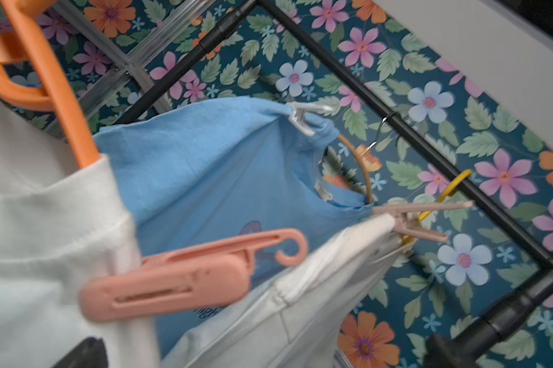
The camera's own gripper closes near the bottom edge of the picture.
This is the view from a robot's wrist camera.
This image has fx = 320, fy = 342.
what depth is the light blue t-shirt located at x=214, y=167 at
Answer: Approximately 34 centimetres.
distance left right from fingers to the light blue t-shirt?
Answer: Left: 5 centimetres.
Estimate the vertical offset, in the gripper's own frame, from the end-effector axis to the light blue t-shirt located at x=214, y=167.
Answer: Down: 6 centimetres.
